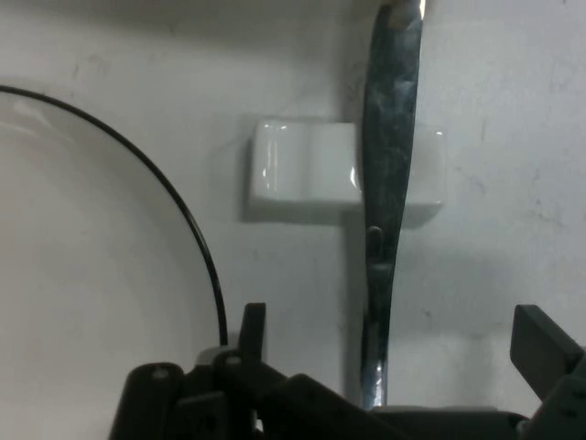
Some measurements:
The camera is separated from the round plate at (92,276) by 20.6 centimetres.
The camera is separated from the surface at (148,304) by 20.4 centimetres.
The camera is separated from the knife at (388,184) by 19.7 centimetres.
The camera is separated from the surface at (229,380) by 12.1 centimetres.
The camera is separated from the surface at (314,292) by 20.8 centimetres.
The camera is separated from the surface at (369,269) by 20.0 centimetres.
